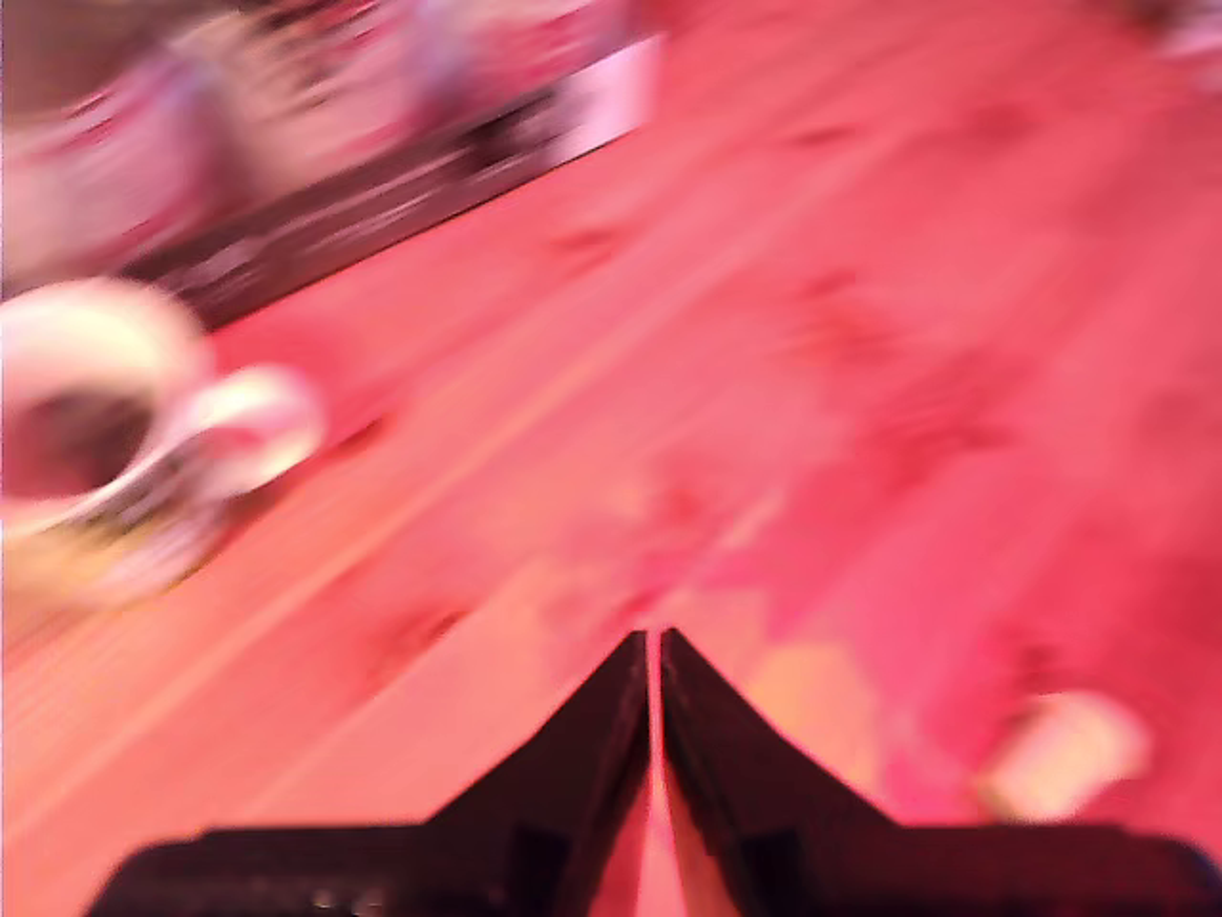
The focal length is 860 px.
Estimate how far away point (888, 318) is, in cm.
42.6
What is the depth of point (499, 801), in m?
0.081
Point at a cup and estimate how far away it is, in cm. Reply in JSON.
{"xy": [121, 491], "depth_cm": 25.3}
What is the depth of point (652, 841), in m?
0.297
